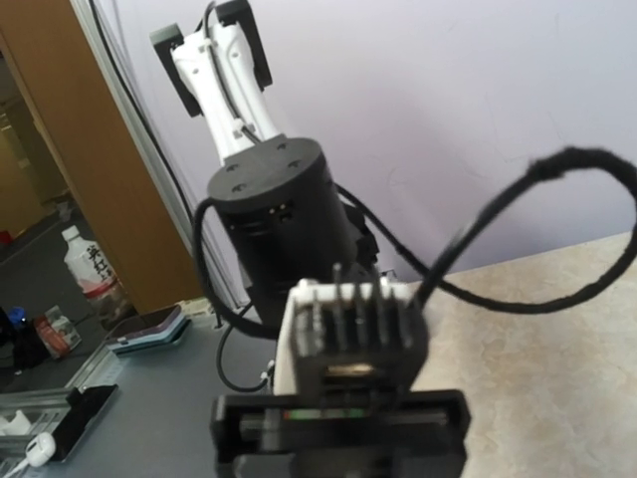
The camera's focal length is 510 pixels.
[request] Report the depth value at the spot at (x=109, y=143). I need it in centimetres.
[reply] Roughly 150.0cm
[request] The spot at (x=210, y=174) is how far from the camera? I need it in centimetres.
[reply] Roughly 79.5cm
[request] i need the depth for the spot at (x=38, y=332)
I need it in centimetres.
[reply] Roughly 303.8cm
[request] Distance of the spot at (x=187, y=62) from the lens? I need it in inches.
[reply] Roughly 15.6in
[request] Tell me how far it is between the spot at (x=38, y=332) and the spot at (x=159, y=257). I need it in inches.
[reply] Roughly 76.9in
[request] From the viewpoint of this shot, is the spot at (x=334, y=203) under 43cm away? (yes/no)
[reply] Yes
